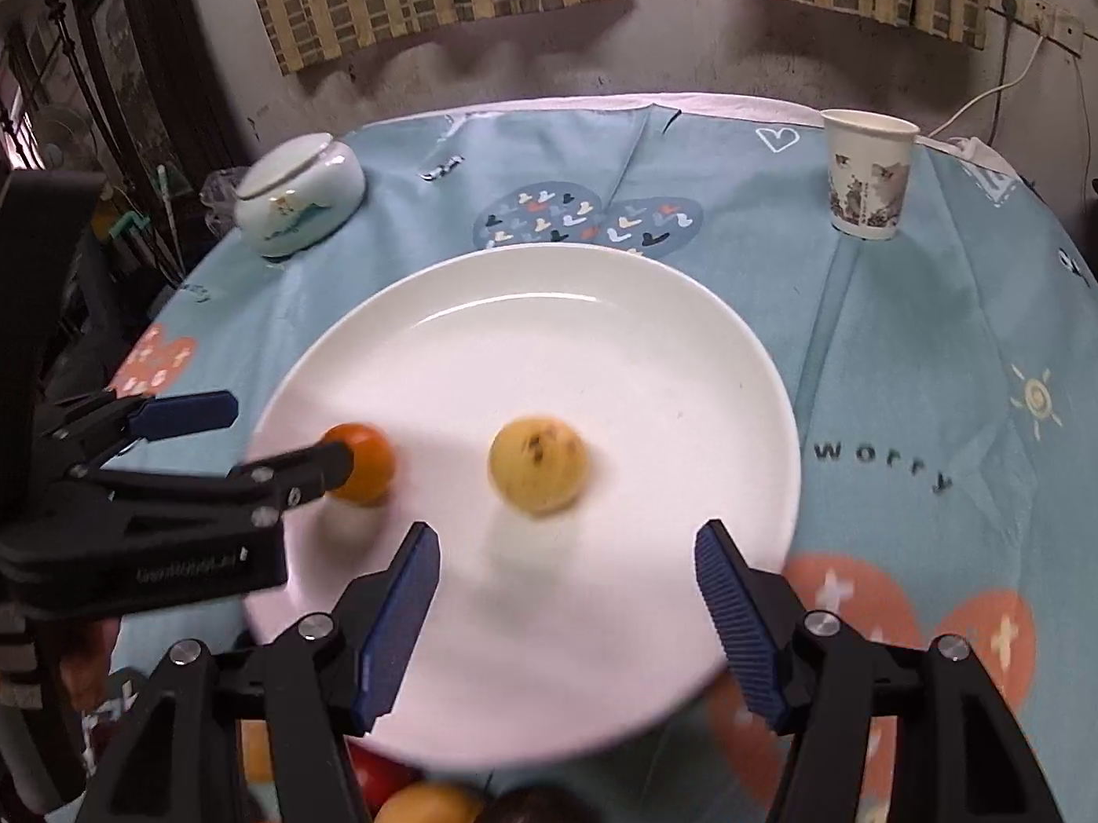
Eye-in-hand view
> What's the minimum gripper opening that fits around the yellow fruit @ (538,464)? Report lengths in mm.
Around 40 millimetres
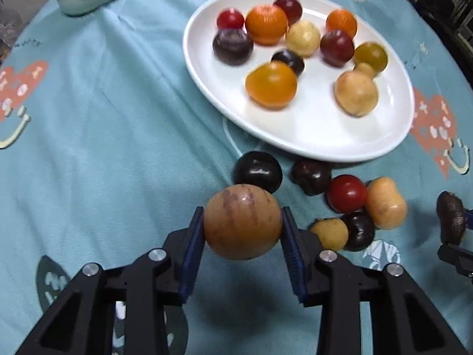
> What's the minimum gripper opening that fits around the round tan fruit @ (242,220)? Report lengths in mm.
Around 37 millimetres
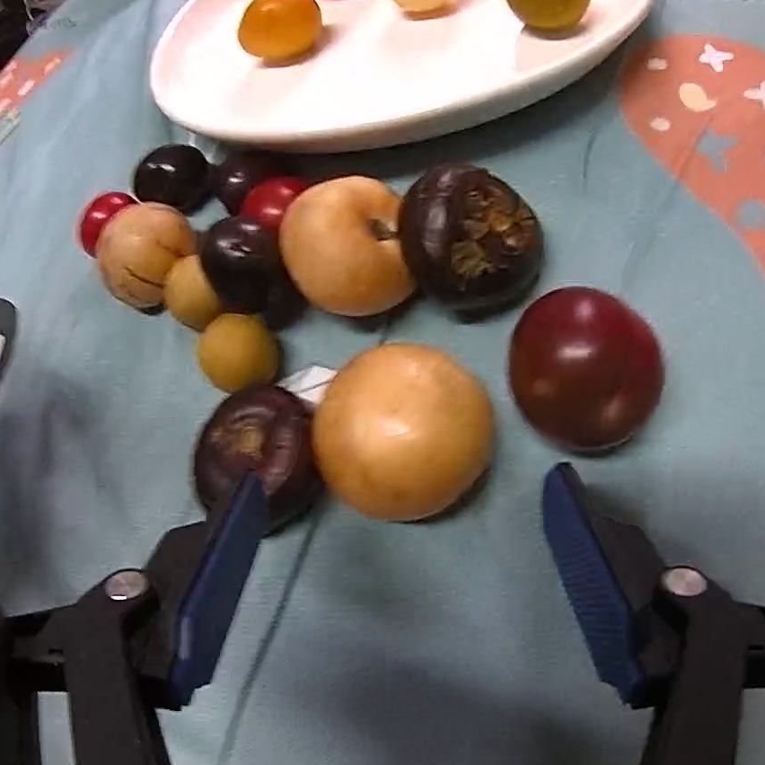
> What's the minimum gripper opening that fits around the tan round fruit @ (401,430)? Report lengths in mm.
Around 42 millimetres
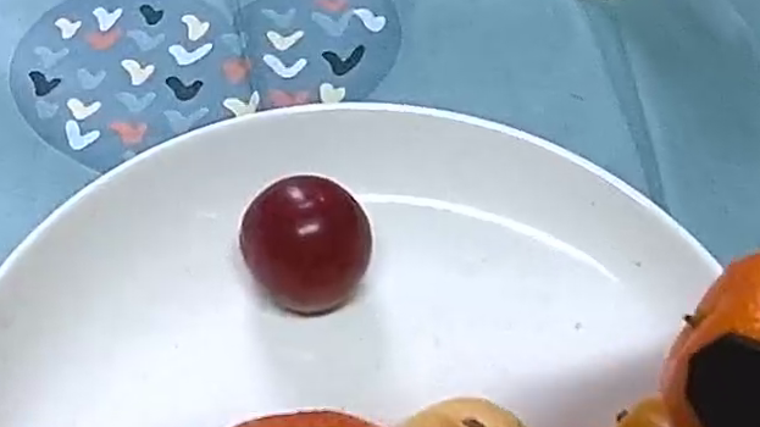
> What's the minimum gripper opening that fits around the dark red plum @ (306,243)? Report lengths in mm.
Around 38 millimetres
